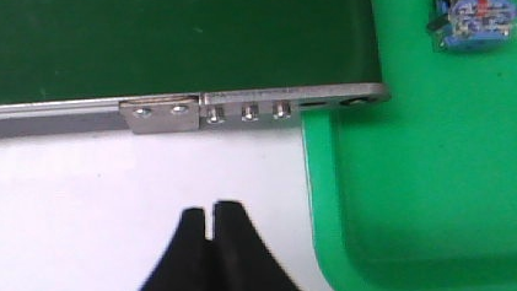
Compared with the jaws, is the green tray at (459, 190) on the left or the right?
Answer:
I'm going with right.
4 in forward along the gripper axis — would that still leave it short of the green tray at (459, 190)?
Answer:
yes
